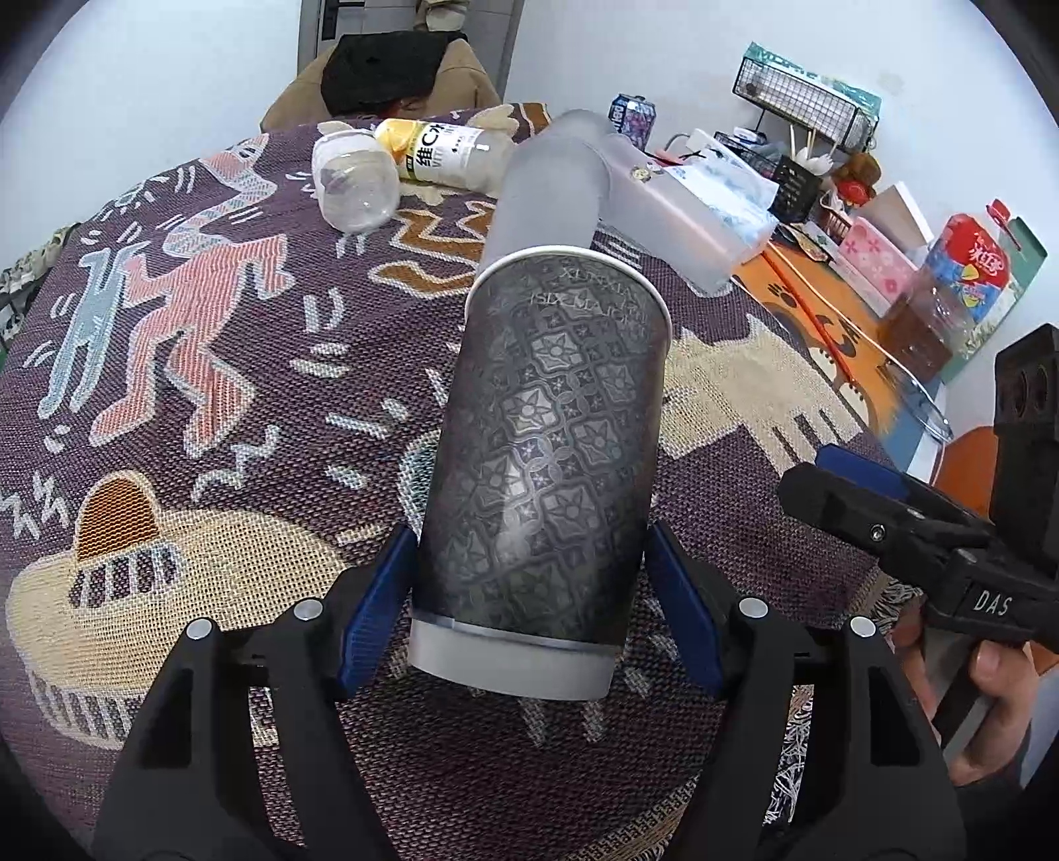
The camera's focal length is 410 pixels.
the patterned paper cup z distance from camera	101mm
the patterned paper cup width estimate	62mm
the woven cloth distance from viewpoint	155mm
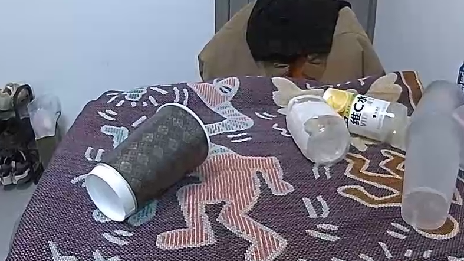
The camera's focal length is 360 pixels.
the draped chair z distance from camera	1093mm
the dark patterned paper cup width estimate	71mm
the dark patterned paper cup distance from viewpoint	361mm
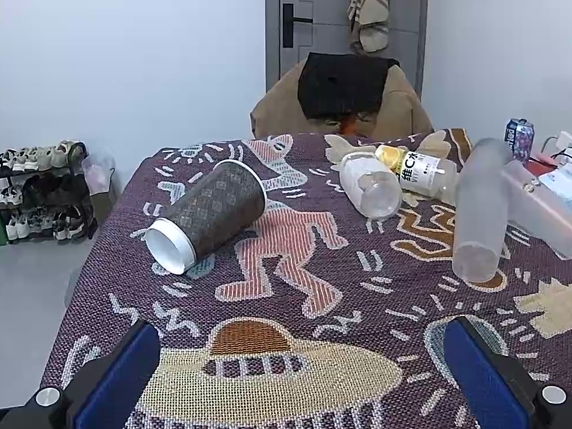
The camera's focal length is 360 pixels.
the chair z distance from camera	1162mm
the dark patterned paper cup distance from viewpoint	366mm
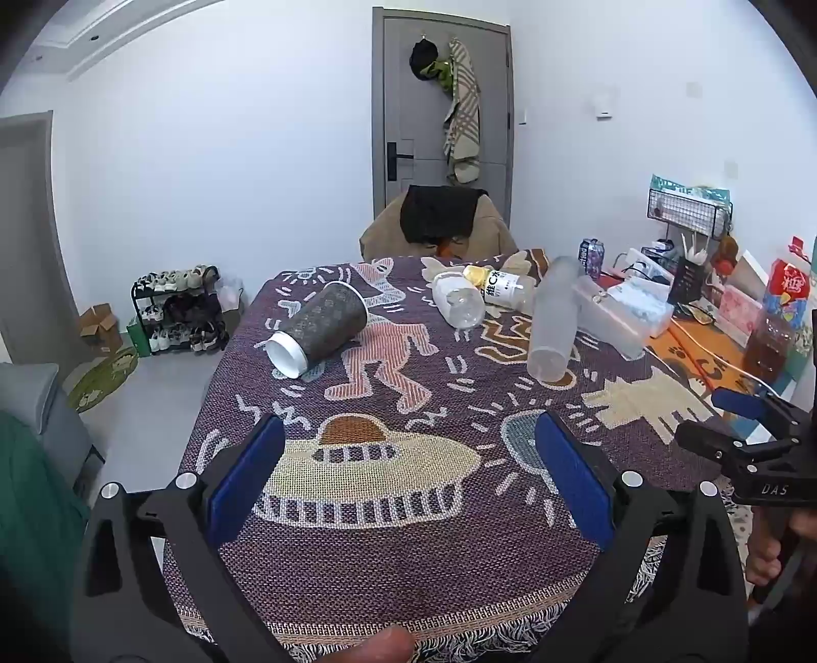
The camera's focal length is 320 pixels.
the bench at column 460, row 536 z distance from camera	206mm
the dark patterned paper cup distance from viewpoint	385mm
